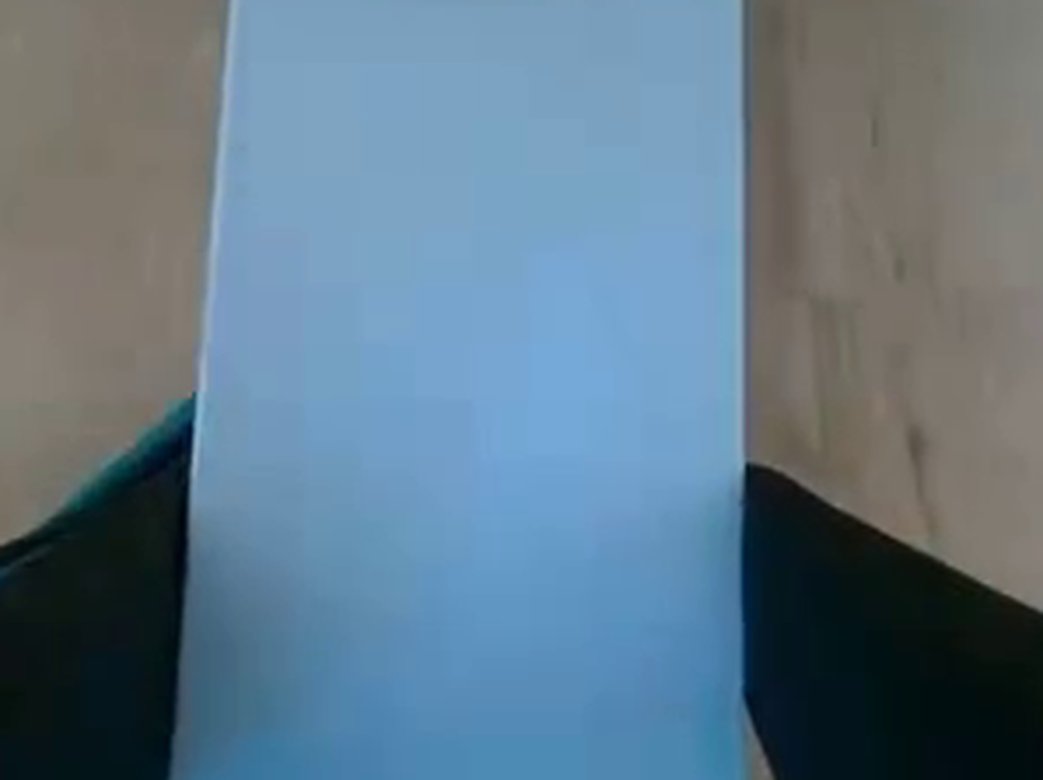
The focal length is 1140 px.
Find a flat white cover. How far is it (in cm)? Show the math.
Pixel: (470, 358)
Edge pixels: (196, 423), (738, 432)
Size in pixels = √((738 − 196)² + (432 − 423)²) = 542 px
Actual size ≈ 4.9 cm
Depth = focal length × actual size / size in pixels = 1140 × 4.9 / 542 = 10.3 cm
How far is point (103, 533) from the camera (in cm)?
9.0
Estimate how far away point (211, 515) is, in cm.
9.7
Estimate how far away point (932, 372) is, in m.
0.15
